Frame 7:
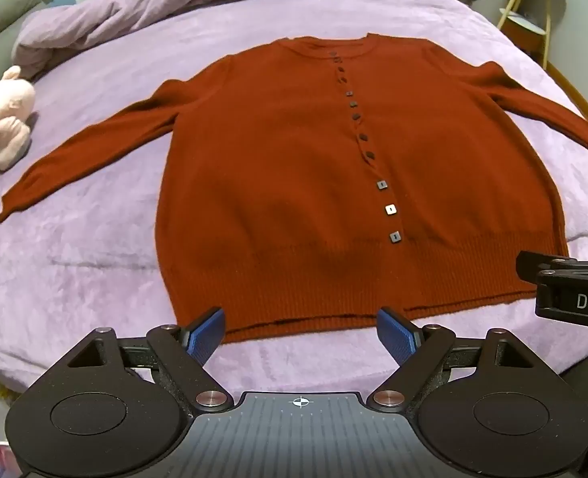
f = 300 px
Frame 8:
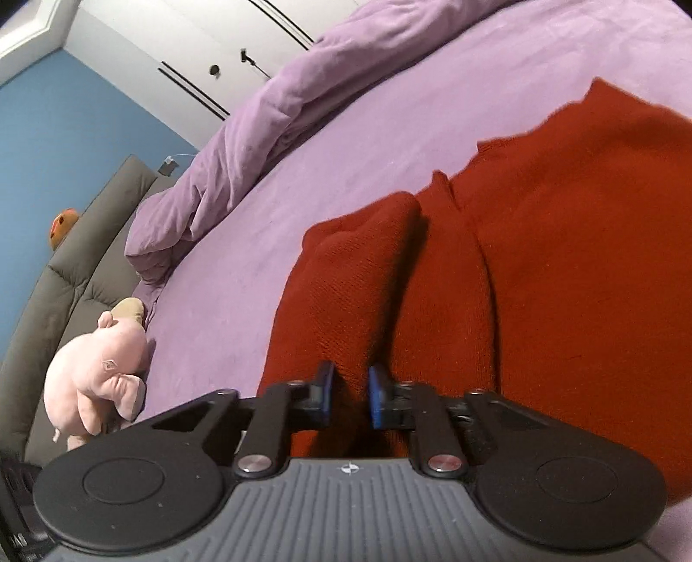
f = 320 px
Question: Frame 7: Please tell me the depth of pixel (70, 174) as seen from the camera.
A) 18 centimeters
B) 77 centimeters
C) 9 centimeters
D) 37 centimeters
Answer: D) 37 centimeters

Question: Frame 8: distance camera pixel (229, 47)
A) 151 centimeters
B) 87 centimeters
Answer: A) 151 centimeters

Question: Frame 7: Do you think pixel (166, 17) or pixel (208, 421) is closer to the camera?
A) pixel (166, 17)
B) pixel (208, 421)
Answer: B) pixel (208, 421)

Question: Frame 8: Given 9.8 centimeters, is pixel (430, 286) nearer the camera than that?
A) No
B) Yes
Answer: A) No

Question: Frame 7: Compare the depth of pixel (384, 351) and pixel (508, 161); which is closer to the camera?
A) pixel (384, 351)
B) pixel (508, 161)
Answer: A) pixel (384, 351)

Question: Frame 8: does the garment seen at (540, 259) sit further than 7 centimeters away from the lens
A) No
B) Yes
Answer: B) Yes

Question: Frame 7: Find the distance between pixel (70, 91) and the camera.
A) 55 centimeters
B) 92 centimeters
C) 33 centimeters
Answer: A) 55 centimeters

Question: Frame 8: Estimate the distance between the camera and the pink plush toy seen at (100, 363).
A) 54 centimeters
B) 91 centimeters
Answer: A) 54 centimeters

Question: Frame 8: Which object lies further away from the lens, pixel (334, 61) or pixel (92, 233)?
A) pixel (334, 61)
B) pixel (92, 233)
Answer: B) pixel (92, 233)

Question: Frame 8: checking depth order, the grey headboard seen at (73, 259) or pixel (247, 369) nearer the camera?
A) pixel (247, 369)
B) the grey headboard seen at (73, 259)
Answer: A) pixel (247, 369)

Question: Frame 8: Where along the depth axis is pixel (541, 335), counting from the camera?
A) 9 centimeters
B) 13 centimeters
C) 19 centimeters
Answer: B) 13 centimeters

